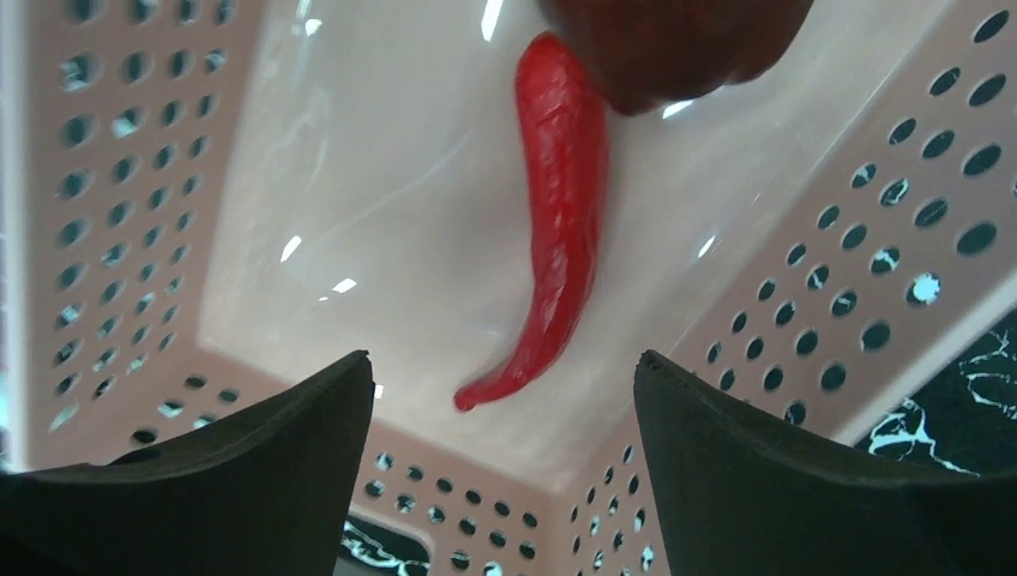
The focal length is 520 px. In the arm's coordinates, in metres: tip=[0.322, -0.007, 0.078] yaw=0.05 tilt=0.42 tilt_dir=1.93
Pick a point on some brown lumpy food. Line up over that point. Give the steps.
Brown lumpy food: at (662, 48)
Going straight down, the gripper lands at: (522, 273)
Offset right in the picture ≈ 0.035 m
Offset up in the picture ≈ 0.081 m
Picture right, in the arm's axes = (cos(yaw), sin(yaw)) = (cos(0.05), sin(0.05)) = (0.999, 0.050)
Picture up, in the arm's axes = (-sin(yaw), cos(yaw)) = (-0.050, 0.999)
Move = offset right * picture right + offset up * picture up = 0.035 * (0.999, 0.050) + 0.081 * (-0.050, 0.999) = (0.031, 0.083) m
Goal = tip + move = (0.322, -0.007) + (0.031, 0.083) = (0.353, 0.076) m
Distance to move = sqrt(0.031^2 + 0.083^2) = 0.089 m
Lined up before moving (within 0.02 m)? 0.089 >= 0.02, so no
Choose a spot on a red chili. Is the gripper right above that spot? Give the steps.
Red chili: at (559, 102)
Going straight down, the gripper lands at: (522, 273)
Offset right in the picture ≈ 0.012 m
Offset up in the picture ≈ 0.066 m
Picture right, in the arm's axes = (cos(yaw), sin(yaw)) = (cos(0.05), sin(0.05)) = (0.999, 0.050)
Picture up, in the arm's axes = (-sin(yaw), cos(yaw)) = (-0.050, 0.999)
Move = offset right * picture right + offset up * picture up = 0.012 * (0.999, 0.050) + 0.066 * (-0.050, 0.999) = (0.009, 0.067) m
Goal = tip + move = (0.322, -0.007) + (0.009, 0.067) = (0.331, 0.060) m
Distance to move = sqrt(0.009^2 + 0.067^2) = 0.068 m
Lined up (within 0.02 m)? 0.068 >= 0.02, so no
